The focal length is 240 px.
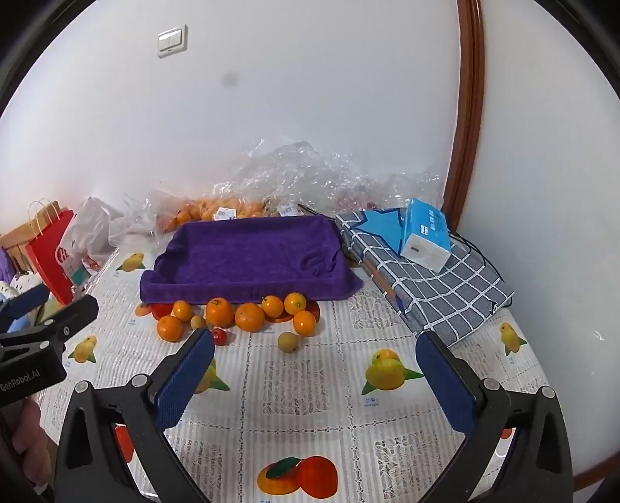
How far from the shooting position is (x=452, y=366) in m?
0.071

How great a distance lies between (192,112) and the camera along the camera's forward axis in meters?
0.473

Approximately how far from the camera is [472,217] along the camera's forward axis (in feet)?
1.927

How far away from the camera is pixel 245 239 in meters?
0.497

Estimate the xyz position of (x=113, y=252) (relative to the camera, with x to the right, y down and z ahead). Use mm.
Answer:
(-531, -28, 462)

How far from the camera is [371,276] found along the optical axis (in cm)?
40.3

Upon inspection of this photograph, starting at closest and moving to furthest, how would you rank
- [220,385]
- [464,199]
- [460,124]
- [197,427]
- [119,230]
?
[197,427] < [220,385] < [119,230] < [460,124] < [464,199]

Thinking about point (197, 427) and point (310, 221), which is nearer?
point (197, 427)

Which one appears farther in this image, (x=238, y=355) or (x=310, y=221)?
(x=310, y=221)

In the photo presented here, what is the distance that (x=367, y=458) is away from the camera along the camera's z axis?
0.616 ft

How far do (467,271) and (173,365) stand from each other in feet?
1.576

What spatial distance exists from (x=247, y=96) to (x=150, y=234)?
1.389 ft

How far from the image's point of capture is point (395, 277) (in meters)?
0.350

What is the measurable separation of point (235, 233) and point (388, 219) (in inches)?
13.33

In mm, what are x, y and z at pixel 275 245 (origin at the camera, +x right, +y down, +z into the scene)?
(-80, -35, 482)

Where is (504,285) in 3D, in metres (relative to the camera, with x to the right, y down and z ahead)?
(0.360, 0.043, 0.345)

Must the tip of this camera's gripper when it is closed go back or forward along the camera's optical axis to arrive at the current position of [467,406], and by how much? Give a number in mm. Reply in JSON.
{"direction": "back", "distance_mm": 73}

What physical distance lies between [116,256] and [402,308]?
2.121 ft

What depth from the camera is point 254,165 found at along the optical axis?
1.868 ft

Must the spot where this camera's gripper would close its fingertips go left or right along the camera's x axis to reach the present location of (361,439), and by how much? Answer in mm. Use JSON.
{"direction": "right", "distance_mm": 51}

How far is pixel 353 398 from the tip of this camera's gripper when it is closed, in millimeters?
177

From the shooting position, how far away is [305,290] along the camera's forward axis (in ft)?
1.177

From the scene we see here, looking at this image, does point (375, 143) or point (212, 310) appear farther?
point (375, 143)

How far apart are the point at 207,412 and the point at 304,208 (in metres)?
0.455

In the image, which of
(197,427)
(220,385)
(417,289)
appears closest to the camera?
(197,427)

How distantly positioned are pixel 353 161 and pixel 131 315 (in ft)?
2.025

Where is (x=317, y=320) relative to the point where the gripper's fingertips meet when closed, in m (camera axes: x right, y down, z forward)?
(0.004, 0.048, 0.216)
